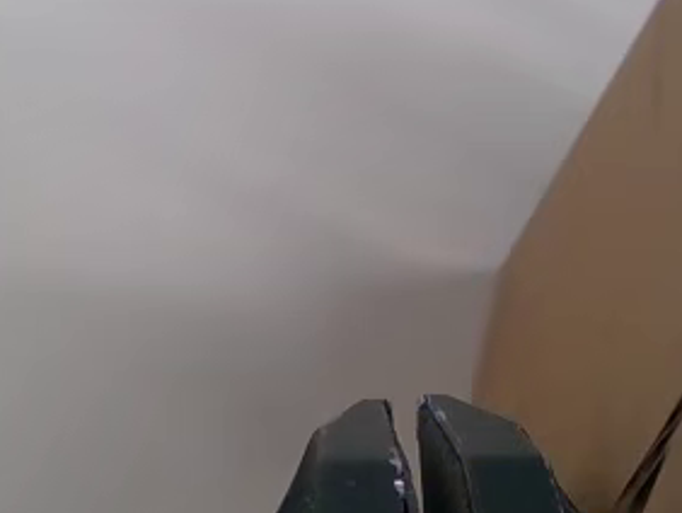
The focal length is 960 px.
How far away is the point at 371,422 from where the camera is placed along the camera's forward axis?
0.082m

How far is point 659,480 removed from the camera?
84mm

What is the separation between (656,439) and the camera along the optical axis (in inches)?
3.40

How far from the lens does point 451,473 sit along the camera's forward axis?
76mm
